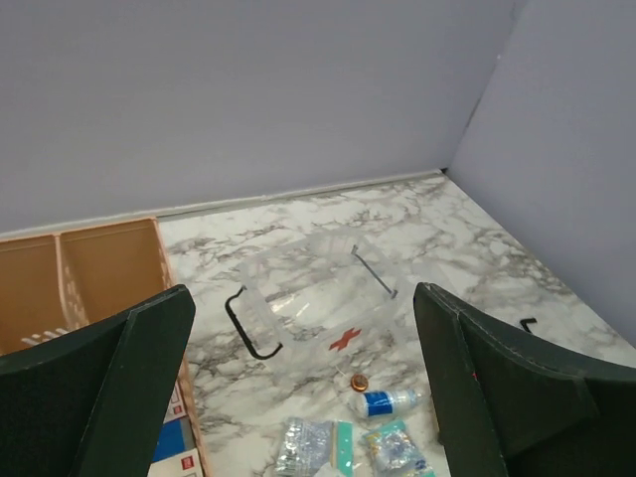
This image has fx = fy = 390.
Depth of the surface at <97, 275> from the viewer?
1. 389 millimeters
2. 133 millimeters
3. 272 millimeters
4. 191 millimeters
1
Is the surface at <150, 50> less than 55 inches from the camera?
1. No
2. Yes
2
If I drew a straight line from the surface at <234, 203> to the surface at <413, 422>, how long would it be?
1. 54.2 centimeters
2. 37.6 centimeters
1
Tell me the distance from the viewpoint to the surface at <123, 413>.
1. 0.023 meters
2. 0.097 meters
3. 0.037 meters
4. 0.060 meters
2
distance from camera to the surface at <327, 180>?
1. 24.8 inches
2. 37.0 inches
2
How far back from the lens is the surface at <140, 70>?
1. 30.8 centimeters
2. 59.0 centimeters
2
